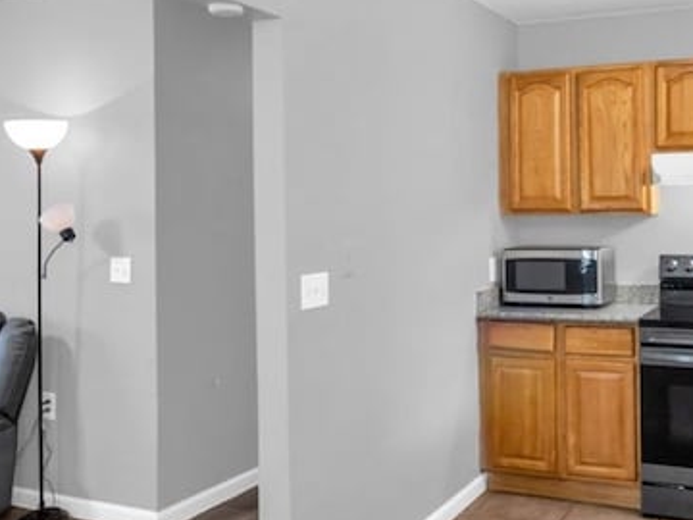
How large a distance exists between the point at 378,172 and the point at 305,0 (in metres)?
0.74

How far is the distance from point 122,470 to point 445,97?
2278mm

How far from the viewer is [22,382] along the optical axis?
4.01 meters

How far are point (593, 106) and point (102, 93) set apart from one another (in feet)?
7.83

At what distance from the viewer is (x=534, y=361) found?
13.3 feet

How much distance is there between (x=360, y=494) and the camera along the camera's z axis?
314 centimetres

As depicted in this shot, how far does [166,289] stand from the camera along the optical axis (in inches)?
152

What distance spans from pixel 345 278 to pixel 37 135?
64.1 inches

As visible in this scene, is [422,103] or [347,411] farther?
[422,103]

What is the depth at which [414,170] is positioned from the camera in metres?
3.56

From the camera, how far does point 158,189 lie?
3833 millimetres

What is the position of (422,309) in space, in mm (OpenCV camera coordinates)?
(339, 217, 3628)

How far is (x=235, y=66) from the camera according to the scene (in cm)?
420

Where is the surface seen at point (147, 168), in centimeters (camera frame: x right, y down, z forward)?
(-89, -41, 384)

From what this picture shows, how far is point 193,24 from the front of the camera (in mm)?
3968

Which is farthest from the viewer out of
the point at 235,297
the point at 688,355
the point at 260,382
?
the point at 235,297

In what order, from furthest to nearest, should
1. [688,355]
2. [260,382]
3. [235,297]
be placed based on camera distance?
[235,297]
[688,355]
[260,382]

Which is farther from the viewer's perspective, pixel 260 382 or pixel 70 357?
pixel 70 357

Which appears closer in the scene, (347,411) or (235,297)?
(347,411)

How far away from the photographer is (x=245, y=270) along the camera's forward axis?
4.29 m

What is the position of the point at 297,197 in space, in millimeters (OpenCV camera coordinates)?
(-159, -209, 2786)

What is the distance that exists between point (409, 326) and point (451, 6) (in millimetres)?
1533

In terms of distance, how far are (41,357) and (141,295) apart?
2.27 feet
